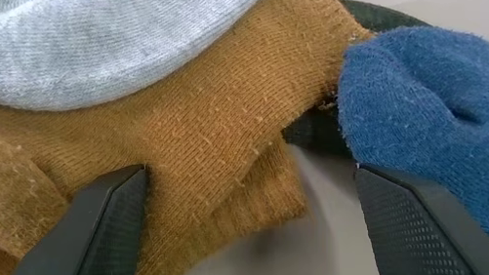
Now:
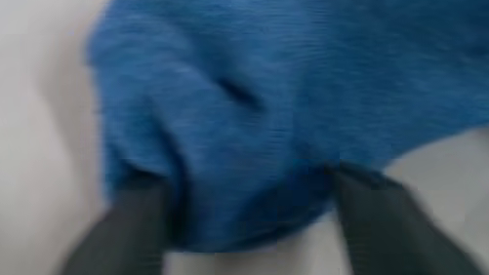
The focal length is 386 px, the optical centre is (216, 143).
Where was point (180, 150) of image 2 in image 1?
moved
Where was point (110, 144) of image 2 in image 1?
moved
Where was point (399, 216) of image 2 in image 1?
on the gripper
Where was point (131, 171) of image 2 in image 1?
moved
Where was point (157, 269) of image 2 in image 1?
on the gripper
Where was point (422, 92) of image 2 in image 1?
out of view
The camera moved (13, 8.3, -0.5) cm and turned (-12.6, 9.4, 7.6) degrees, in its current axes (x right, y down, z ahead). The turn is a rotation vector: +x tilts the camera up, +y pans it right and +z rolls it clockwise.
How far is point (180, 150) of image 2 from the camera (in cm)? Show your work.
In image 1: it moved, so can't triangulate
Estimated depth: about 9.1 cm
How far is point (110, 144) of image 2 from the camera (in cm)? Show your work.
In image 1: it moved, so can't triangulate
Estimated depth: about 9.7 cm
